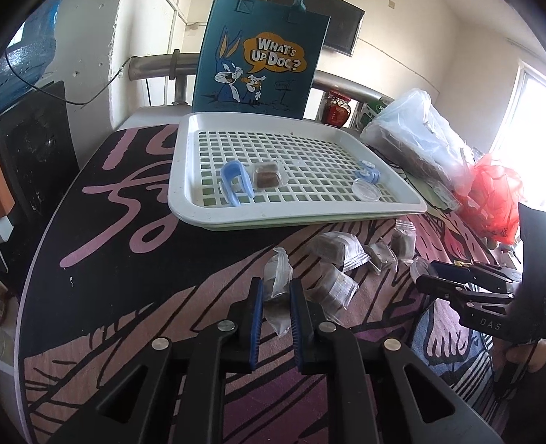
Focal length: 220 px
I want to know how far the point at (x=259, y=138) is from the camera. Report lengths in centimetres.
About 32.4 cm
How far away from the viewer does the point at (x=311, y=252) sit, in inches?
About 7.4 in
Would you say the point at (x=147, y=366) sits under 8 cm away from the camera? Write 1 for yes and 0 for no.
1
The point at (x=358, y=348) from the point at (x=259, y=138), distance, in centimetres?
About 32.0 cm
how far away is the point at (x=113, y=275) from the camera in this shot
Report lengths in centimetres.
About 12.6 cm
